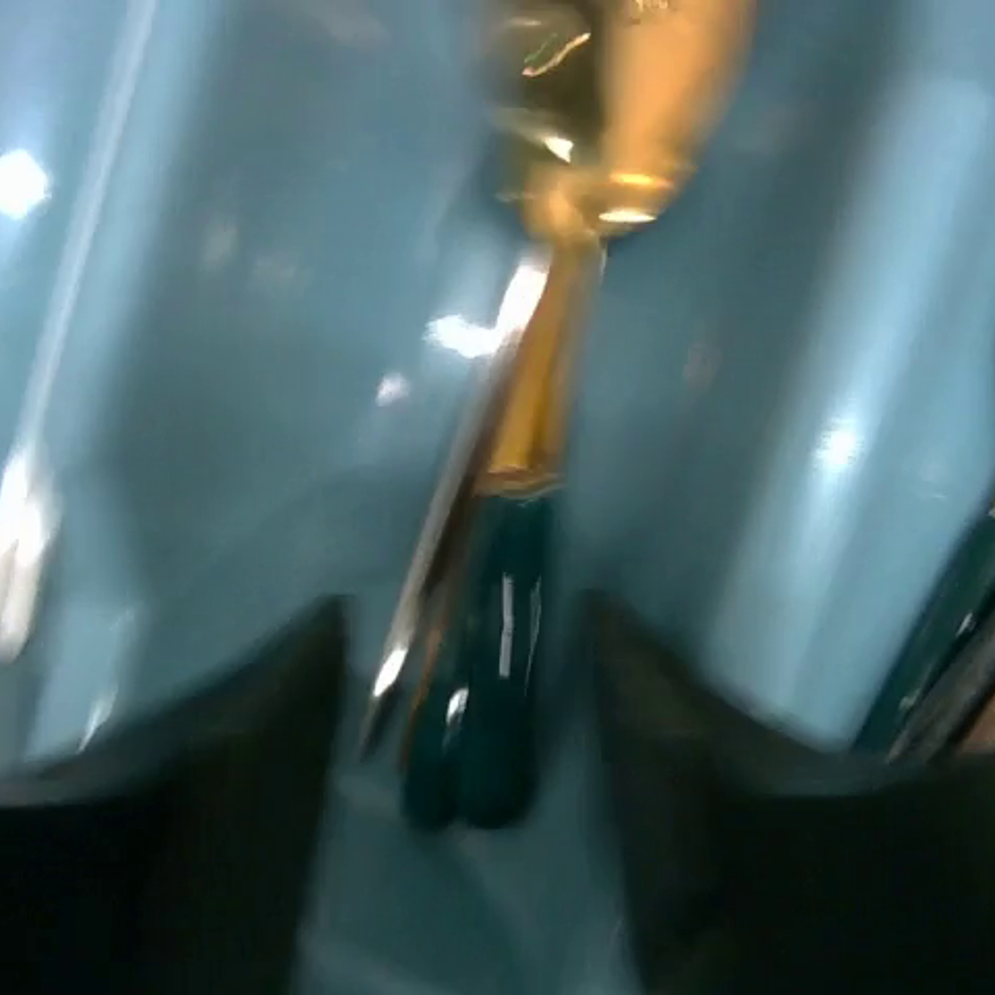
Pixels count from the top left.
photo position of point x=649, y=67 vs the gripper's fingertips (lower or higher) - higher
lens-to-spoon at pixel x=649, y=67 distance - 16.8 cm
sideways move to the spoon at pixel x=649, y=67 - 3.8 cm right
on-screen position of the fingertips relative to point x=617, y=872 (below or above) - above
